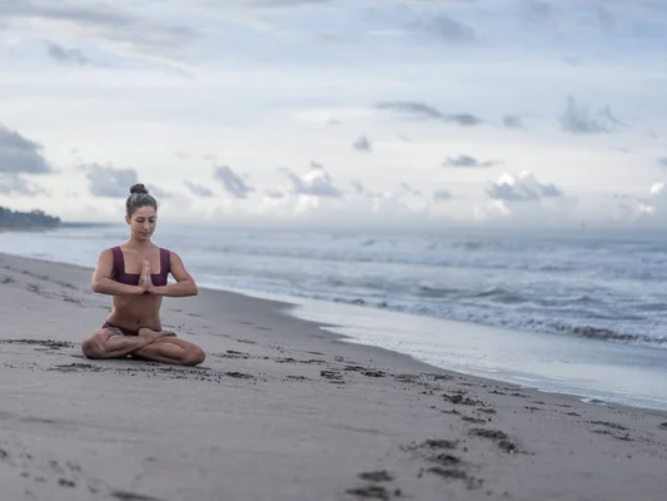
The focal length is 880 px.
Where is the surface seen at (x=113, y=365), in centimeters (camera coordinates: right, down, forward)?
(-170, 89, 678)

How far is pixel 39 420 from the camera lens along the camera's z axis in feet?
15.2

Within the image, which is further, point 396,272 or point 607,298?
point 396,272

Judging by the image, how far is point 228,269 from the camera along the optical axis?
32477 mm

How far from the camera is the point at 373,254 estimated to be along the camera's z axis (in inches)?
1890

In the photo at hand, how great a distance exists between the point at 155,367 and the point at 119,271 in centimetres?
83

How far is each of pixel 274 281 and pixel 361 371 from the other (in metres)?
18.8

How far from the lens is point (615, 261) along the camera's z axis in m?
40.2

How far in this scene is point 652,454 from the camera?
5.31 m

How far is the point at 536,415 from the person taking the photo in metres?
6.31

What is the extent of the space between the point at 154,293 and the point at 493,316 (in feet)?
38.7

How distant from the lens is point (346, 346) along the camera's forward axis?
1193 cm

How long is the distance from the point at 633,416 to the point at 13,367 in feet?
15.9

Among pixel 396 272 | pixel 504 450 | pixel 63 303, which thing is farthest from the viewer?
pixel 396 272

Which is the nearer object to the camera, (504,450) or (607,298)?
(504,450)

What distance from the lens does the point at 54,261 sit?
108 ft

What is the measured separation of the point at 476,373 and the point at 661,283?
64.6 ft

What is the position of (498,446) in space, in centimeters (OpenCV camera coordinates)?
(93, 110, 491)

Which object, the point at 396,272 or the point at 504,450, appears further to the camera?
the point at 396,272

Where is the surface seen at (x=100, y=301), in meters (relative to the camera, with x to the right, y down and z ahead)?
(-4.06, 0.88, 15.31)

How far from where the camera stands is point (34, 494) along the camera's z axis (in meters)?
3.61

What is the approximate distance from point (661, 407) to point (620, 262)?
107 ft

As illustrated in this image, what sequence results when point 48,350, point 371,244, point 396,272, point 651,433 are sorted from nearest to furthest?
point 651,433 < point 48,350 < point 396,272 < point 371,244
